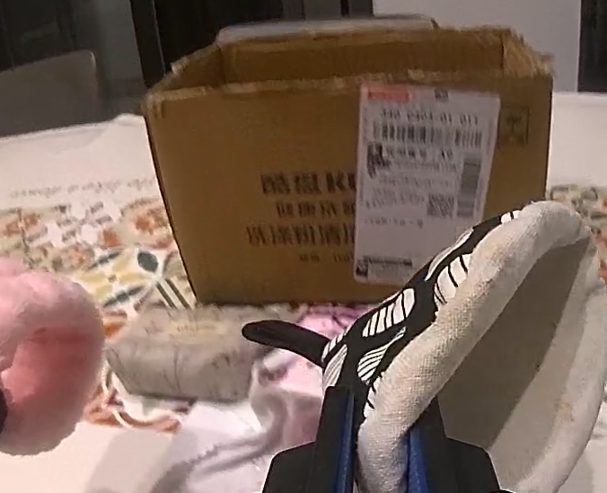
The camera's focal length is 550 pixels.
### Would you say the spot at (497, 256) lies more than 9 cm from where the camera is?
yes

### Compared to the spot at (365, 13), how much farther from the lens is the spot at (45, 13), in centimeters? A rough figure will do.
28 cm behind.

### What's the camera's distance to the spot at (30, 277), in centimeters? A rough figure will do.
Close to 17 cm.

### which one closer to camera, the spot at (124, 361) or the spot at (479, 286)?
The spot at (479, 286) is closest.

